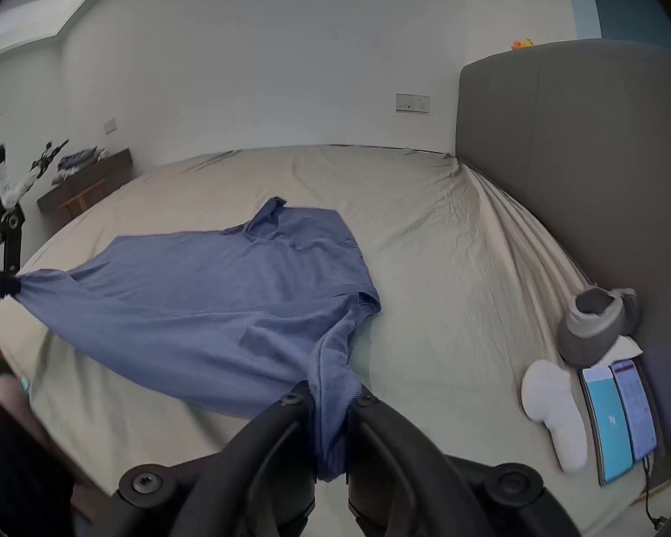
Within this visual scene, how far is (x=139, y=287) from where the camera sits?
11.84 inches

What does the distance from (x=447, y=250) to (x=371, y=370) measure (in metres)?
0.27

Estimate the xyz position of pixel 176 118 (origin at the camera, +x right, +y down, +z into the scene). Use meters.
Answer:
(-1.010, -0.983, 1.168)

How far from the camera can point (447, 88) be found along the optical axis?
954 millimetres

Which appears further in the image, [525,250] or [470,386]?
[525,250]

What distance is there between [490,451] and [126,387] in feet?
1.28

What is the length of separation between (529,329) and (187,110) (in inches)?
71.69

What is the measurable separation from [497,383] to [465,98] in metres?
1.22

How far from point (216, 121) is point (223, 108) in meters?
0.09

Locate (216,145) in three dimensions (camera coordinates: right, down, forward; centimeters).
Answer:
(-73.3, -77.4, 128.8)

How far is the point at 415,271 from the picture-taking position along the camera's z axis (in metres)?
0.35

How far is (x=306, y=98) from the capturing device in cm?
109.7

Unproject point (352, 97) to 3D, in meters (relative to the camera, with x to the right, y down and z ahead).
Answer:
(0.090, -0.886, 1.070)

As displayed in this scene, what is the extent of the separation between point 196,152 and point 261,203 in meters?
1.19

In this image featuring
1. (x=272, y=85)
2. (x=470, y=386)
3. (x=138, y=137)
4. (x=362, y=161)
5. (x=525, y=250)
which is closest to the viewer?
(x=470, y=386)

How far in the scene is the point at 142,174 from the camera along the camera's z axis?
1.42 m

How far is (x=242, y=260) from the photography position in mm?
341

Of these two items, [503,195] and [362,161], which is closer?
[503,195]

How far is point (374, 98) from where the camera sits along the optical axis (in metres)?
1.06

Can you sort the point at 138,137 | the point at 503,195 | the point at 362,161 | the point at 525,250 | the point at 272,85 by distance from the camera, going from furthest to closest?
the point at 138,137 > the point at 272,85 > the point at 362,161 > the point at 503,195 > the point at 525,250

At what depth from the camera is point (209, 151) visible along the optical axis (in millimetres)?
1314

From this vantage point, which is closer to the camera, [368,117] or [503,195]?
[503,195]

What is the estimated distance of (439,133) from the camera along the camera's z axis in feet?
3.66
